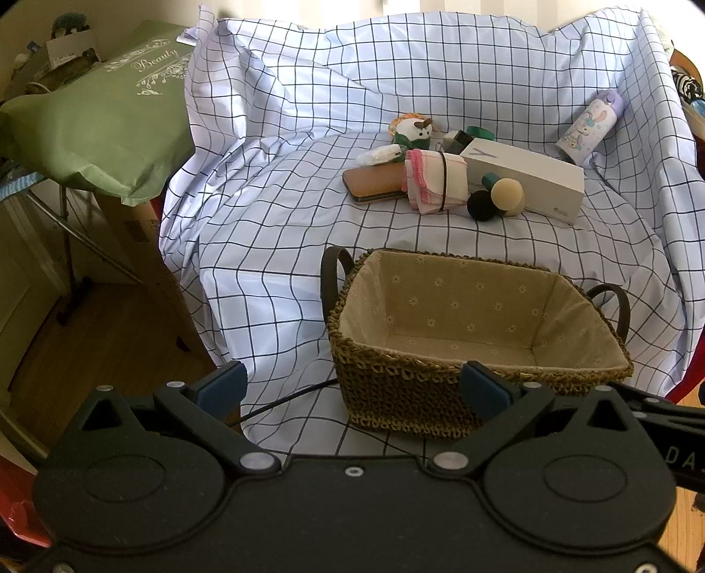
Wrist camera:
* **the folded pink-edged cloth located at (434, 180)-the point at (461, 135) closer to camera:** The folded pink-edged cloth located at (434, 180)
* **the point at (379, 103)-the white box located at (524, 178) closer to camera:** The white box located at (524, 178)
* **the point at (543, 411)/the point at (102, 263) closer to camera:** The point at (543, 411)
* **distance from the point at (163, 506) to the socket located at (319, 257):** Not in the image
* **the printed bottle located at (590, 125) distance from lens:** 17.0 in
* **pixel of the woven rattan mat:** Woven rattan mat not visible
